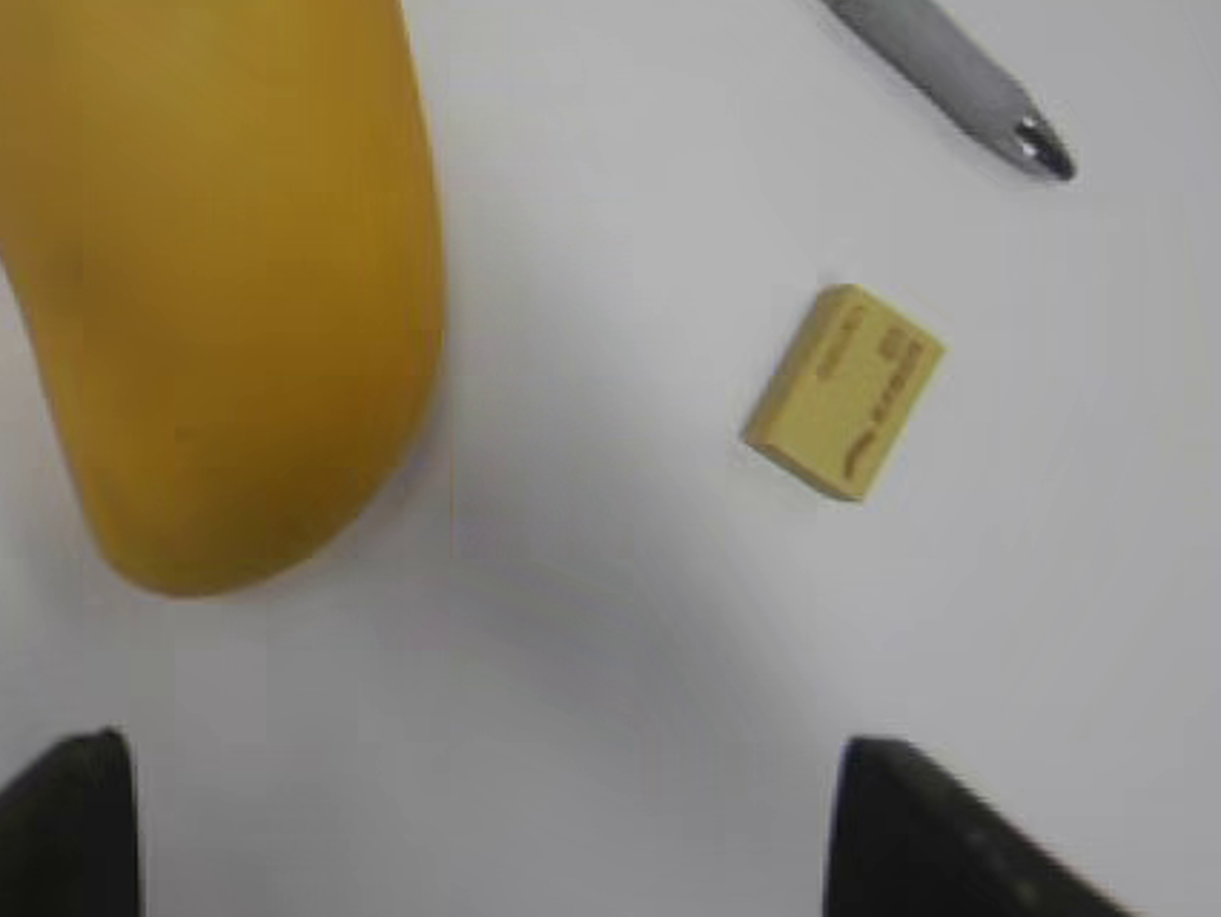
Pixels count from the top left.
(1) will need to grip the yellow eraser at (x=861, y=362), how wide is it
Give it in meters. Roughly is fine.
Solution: 0.02 m
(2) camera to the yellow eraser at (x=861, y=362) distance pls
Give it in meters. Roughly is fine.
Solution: 0.24 m
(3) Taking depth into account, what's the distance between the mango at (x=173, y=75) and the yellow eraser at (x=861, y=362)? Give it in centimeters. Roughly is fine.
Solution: 13 cm
